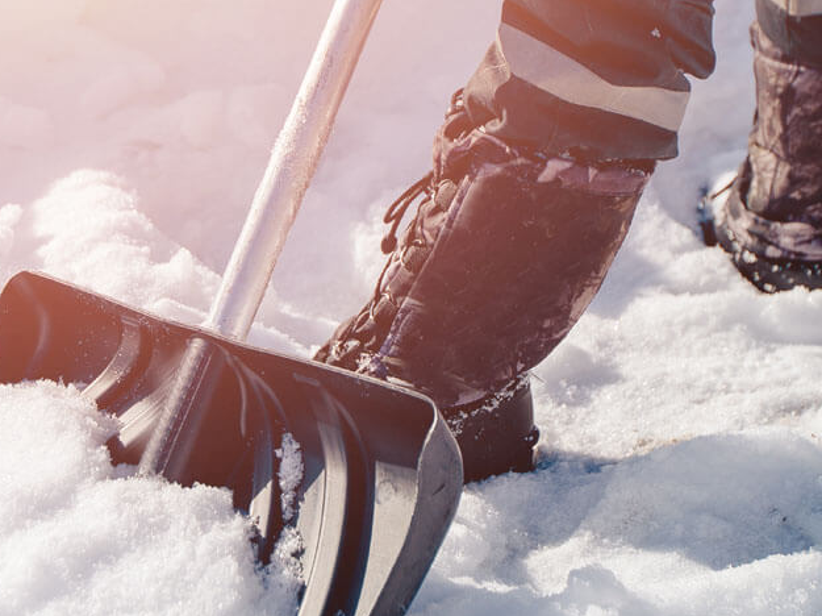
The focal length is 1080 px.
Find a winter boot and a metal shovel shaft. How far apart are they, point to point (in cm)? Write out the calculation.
Winter boot: at (488, 281), depth ≈ 99.5 cm
Metal shovel shaft: at (292, 154), depth ≈ 105.3 cm
Gap in the image plane ≈ 21.6 cm
Depth gap = 105.3 − 99.5 = 5.8 cm
Total distance = √(gap in the image plane² + depth gap²) = √(21.6² + 5.8²) = 22.4 cm
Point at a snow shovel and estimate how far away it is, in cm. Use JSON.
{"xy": [249, 399], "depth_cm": 99.9}
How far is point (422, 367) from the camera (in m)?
1.041
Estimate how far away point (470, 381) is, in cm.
103.9
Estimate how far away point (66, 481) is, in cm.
95.1
